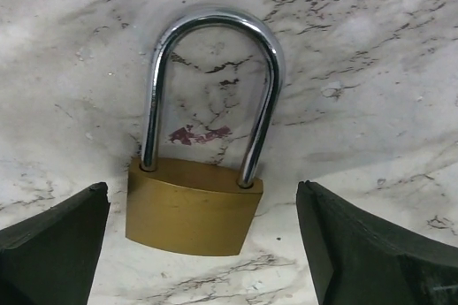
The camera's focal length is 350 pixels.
(1) How far off is the small brass padlock from whoever took this picture, in inches? Leave out the unit.
Solution: 5.7
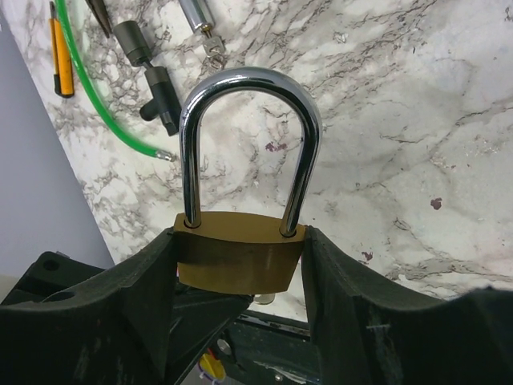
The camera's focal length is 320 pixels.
(2) How far off is the shackle from whoever took this picture, in inches? Leave out the unit.
Solution: 3.8
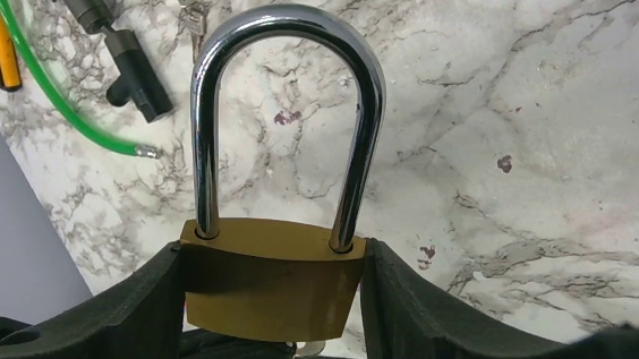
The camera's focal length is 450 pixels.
(3) How far off is the shackle from whoever took this picture, in inches? Leave out the unit.
Solution: 3.9
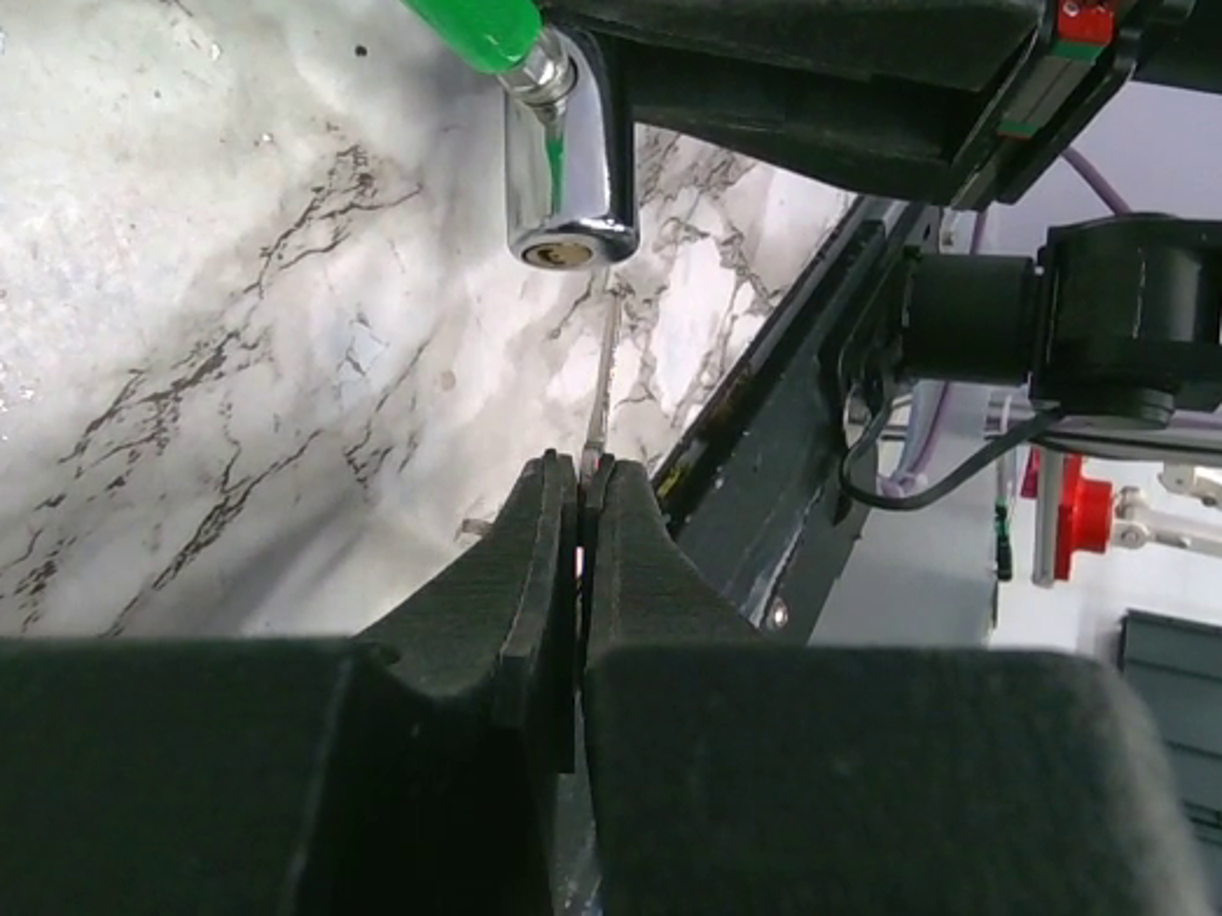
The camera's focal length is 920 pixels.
(4) How far off is the silver cylinder from whoever took this picture, in inches? Leave out the unit.
Solution: 5.6
